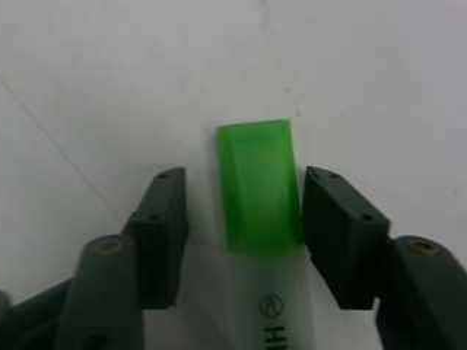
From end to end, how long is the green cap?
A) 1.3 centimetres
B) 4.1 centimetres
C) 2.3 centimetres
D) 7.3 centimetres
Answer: B)
